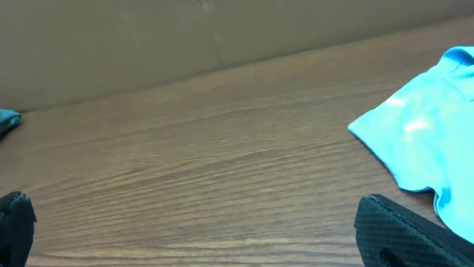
Please estimate how far the cloth near (451,130) lies ahead of the gripper tips along its pointing axis.
1) 42.6 cm
2) 21.8 cm
Answer: 2)
Does the cloth near (451,130) appear on the left or right relative to the tool tip?
1) right
2) left
Answer: 1)
